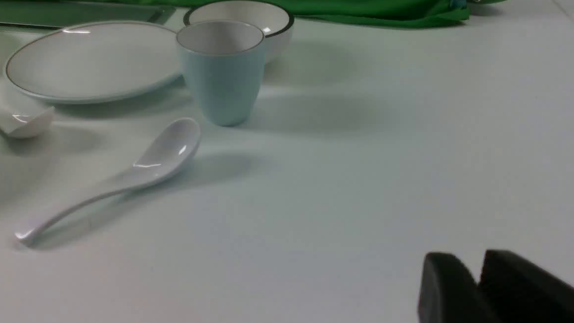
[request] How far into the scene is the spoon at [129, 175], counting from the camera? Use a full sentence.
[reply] The estimated depth of the spoon at [129, 175] from the camera is 34.6 centimeters.
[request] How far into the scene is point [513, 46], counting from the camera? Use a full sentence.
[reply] The estimated depth of point [513, 46] from the camera is 51.8 centimeters.
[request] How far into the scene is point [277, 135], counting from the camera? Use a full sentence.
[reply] The estimated depth of point [277, 135] from the camera is 39.0 centimeters.
